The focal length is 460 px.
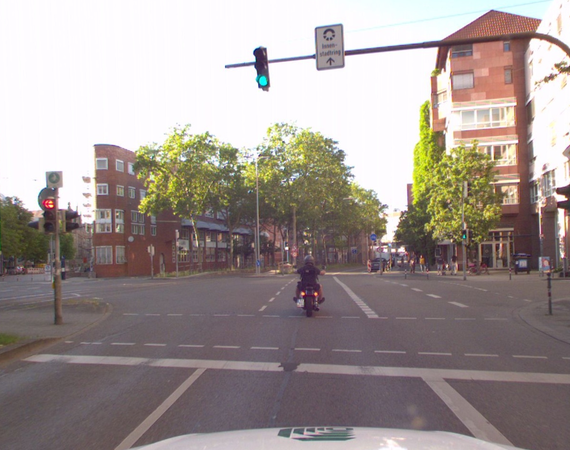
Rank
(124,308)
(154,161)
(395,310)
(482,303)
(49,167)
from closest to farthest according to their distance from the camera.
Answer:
(49,167), (395,310), (482,303), (124,308), (154,161)

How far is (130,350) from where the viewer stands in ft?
26.2

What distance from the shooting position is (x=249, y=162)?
6284cm

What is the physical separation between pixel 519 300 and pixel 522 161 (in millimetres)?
32057

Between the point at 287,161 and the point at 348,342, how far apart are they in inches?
1785

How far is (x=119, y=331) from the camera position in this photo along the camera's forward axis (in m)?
10.1

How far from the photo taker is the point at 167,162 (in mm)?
52359

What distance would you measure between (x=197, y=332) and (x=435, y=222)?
29.9 m

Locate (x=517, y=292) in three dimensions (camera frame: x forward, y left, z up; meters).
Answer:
(16.91, -8.85, -2.55)

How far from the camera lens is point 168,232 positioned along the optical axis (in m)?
75.3

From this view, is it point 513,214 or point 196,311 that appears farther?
point 513,214

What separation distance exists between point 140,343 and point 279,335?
2.59m

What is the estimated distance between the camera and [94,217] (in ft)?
207

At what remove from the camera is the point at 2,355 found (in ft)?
23.8

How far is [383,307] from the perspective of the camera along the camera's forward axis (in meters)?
13.3

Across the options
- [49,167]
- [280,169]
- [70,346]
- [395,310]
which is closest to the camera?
[70,346]

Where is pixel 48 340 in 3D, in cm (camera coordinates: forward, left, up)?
(880, 441, -216)

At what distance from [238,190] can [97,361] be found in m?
52.6

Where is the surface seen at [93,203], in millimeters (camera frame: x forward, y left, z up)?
(63105, 25238, 2681)

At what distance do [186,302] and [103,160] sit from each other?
52.0 meters

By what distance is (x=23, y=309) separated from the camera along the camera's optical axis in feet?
48.3

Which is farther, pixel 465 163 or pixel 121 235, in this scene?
pixel 121 235

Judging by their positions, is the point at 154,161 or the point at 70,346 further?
the point at 154,161
